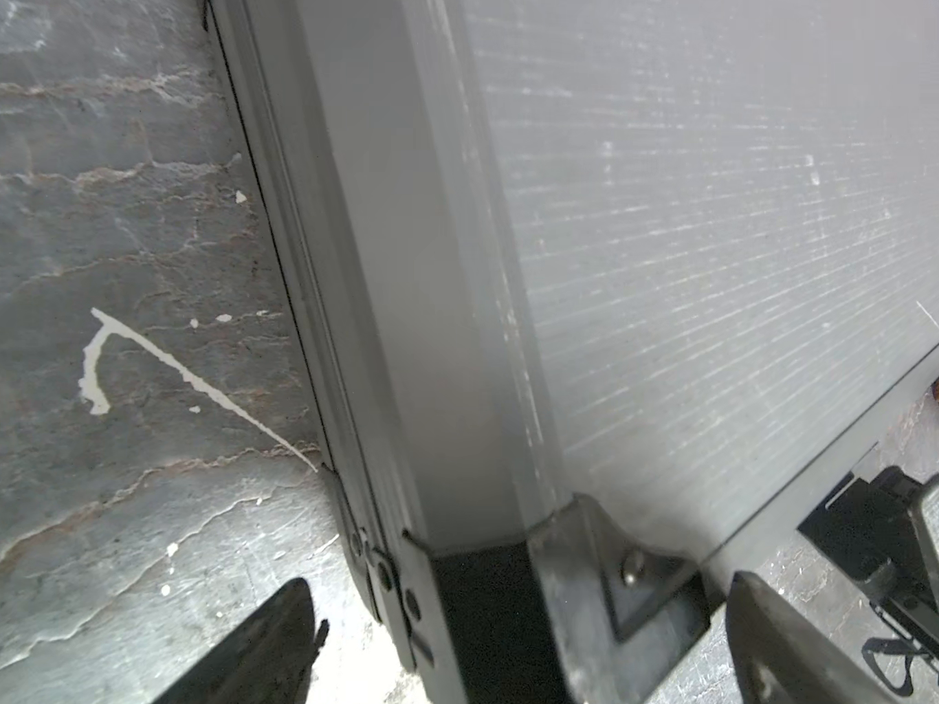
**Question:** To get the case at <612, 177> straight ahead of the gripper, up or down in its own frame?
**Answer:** Up.

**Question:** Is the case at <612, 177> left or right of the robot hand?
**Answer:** Right.

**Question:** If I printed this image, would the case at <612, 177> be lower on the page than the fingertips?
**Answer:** No.

